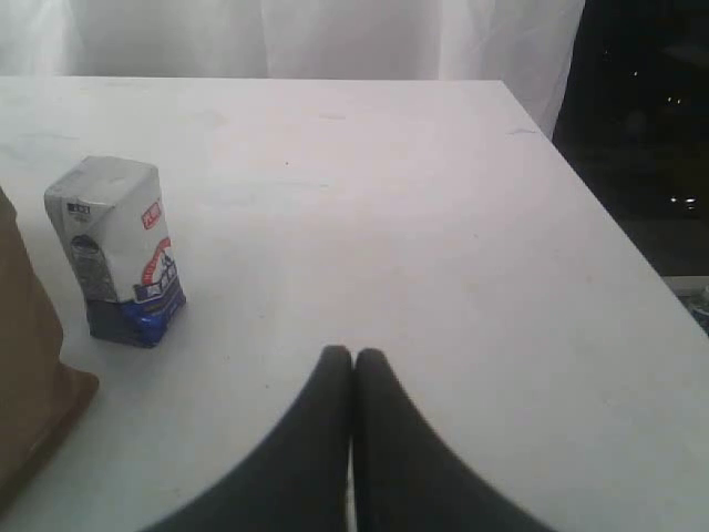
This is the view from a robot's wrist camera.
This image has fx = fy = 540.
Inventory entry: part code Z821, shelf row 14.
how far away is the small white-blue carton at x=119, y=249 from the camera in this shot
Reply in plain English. The small white-blue carton at x=119, y=249 appears at a camera distance of 29.5 centimeters.
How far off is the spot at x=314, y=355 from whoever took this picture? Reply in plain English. The spot at x=314, y=355 has a depth from the camera of 33.5 centimeters.
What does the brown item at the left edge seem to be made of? It seems to be made of cardboard.
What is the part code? Z821
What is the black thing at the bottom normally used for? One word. Gripping
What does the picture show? A white tabletop with a small white and blue package and part of a brown object on the left, and dark gripper fingers at the bottom.
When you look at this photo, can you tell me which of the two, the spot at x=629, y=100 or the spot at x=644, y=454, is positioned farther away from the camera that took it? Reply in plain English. Of the spot at x=629, y=100 and the spot at x=644, y=454, the more remote from the camera is the spot at x=629, y=100.
